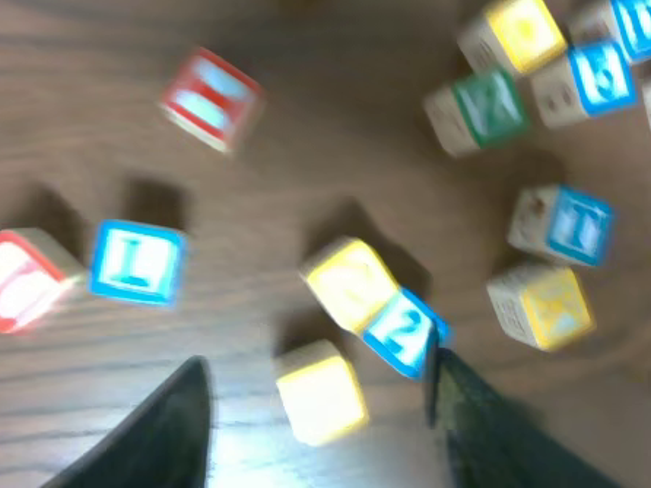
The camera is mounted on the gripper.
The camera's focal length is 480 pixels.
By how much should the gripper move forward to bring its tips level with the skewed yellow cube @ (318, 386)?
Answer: ~8.3cm
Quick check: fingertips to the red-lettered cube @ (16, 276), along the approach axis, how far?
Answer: ~8.4cm
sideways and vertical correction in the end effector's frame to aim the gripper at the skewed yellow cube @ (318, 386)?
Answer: right by 0.3cm / down by 7.6cm
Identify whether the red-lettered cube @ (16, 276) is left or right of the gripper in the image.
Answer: left
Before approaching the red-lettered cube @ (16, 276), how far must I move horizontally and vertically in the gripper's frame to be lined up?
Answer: left by 11.5cm / down by 2.3cm
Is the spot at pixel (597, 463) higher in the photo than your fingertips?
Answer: no
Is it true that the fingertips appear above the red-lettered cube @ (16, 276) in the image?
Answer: no
